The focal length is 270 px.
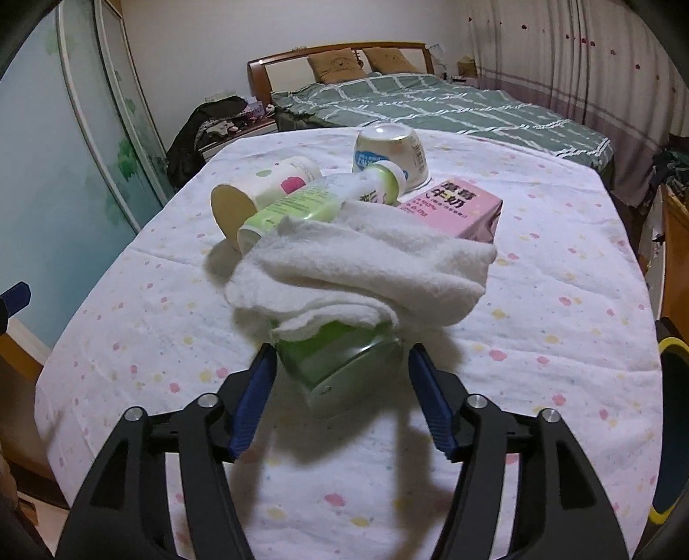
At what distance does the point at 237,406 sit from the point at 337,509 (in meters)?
0.076

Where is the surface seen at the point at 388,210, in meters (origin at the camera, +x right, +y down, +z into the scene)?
(0.025, -0.039, 0.146)

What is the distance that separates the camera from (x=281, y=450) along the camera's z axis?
0.114 meters

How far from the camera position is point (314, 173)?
223 mm

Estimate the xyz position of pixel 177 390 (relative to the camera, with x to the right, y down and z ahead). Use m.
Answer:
(-0.111, 0.073, 0.141)

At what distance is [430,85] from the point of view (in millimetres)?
1839

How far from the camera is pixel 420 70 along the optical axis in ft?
7.058

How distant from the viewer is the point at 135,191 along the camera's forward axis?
95.5 centimetres

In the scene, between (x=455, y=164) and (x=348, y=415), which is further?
(x=455, y=164)

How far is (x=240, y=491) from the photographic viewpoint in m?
0.098

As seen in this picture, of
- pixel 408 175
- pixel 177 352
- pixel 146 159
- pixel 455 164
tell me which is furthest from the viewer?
pixel 146 159

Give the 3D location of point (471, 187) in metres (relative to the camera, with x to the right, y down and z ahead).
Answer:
(0.100, -0.073, 0.183)

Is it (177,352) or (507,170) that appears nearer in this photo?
(177,352)

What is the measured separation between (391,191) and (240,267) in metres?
0.152

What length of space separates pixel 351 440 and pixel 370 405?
2.1 centimetres

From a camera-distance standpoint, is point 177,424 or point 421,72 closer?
point 177,424

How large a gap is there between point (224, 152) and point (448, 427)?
0.535 m

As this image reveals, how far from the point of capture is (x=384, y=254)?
0.373 feet

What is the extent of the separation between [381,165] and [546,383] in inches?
8.32

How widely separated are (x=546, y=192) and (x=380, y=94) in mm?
1851

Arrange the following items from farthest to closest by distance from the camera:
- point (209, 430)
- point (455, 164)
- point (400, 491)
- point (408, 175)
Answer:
point (455, 164) > point (408, 175) > point (400, 491) > point (209, 430)

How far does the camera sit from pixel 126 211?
27.50 inches

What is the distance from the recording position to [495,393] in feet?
0.384
